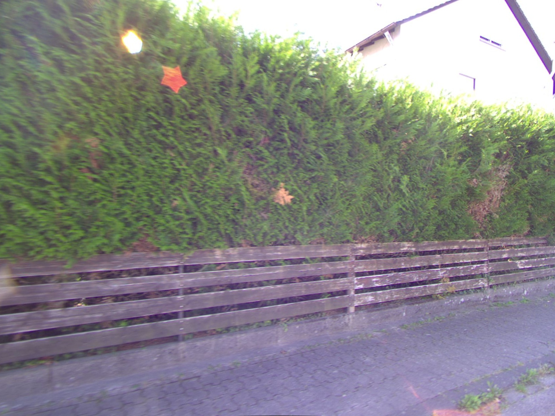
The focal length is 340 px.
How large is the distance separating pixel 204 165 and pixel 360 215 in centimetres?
207

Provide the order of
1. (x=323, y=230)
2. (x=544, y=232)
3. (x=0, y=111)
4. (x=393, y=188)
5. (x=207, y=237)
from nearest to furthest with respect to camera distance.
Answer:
(x=0, y=111), (x=207, y=237), (x=323, y=230), (x=393, y=188), (x=544, y=232)

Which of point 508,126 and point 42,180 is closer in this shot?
point 42,180

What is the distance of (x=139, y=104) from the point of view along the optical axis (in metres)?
2.70

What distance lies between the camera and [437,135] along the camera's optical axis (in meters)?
4.62

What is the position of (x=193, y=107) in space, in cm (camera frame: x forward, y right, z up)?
(308, -75, 87)

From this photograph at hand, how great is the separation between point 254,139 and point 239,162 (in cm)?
26

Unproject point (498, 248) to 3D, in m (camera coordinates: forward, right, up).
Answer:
(5.86, 3.82, -0.67)

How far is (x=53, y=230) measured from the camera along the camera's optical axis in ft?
8.56

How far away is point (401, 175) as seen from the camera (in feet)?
14.8

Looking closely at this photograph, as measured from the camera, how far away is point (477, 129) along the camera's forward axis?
4.99 meters

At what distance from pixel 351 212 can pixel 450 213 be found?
1.84 m

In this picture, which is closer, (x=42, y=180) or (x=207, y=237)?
(x=42, y=180)

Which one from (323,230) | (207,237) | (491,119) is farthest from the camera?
(491,119)

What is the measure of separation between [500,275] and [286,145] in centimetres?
473

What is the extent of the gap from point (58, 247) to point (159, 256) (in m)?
0.78

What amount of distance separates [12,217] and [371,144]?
365 centimetres

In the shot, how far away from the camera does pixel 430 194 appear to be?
15.3 feet

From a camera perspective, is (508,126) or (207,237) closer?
(207,237)

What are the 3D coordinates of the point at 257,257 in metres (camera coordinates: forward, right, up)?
(3.62, -0.21, -0.51)

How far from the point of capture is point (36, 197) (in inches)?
98.6

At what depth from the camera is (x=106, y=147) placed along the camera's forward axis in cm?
264

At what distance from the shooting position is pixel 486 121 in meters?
5.01
